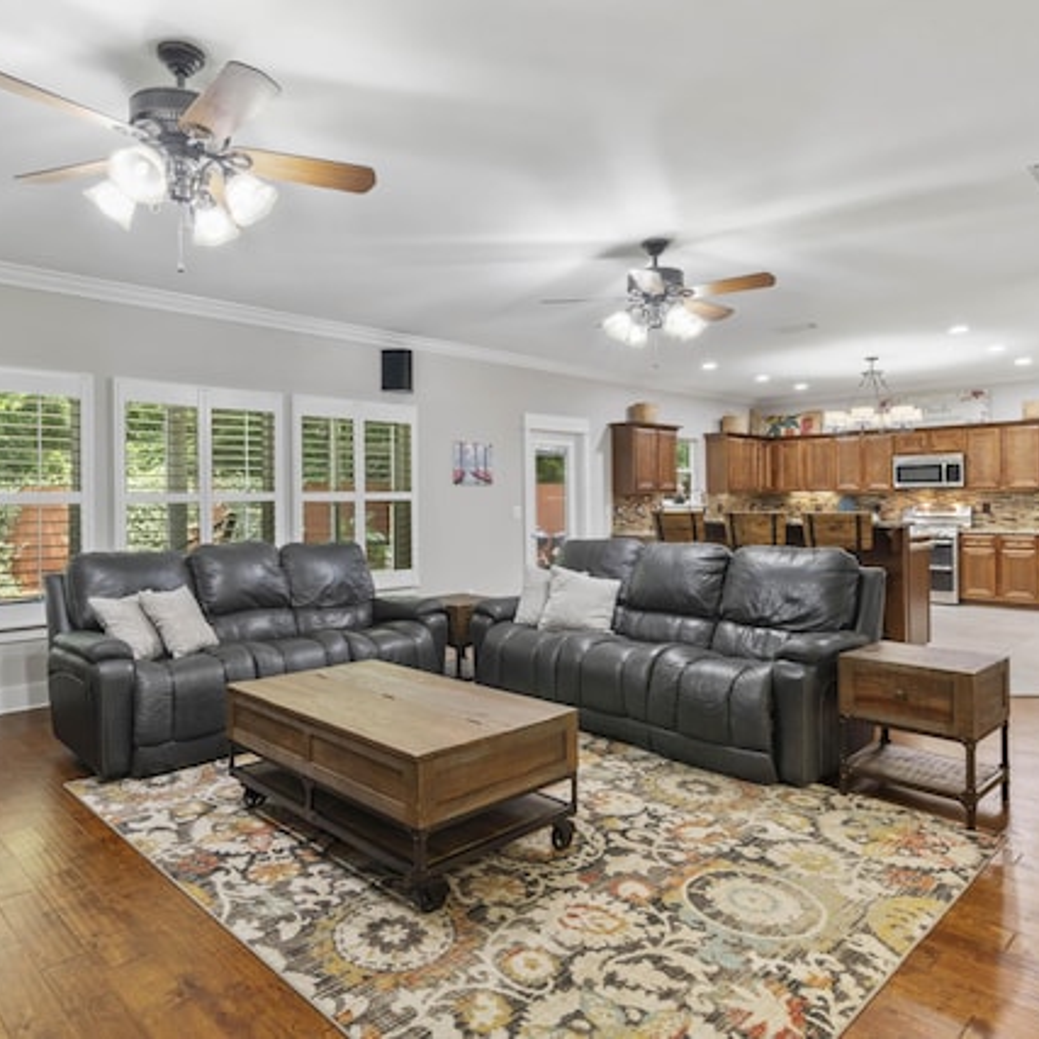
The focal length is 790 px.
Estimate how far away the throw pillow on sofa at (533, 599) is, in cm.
473.0
